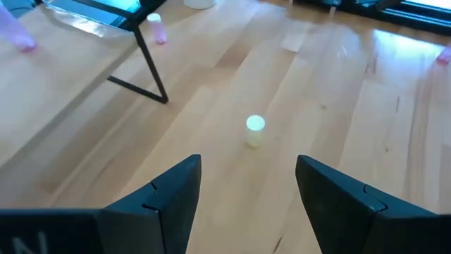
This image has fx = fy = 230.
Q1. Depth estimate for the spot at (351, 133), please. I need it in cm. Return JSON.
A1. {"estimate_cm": 38.8}

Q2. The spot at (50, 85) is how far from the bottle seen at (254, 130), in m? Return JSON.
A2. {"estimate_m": 0.265}

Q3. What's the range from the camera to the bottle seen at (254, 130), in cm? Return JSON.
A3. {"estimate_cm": 33.4}

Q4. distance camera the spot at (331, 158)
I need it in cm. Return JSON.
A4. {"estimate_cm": 36.6}

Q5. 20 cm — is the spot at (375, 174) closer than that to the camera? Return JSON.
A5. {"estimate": false}

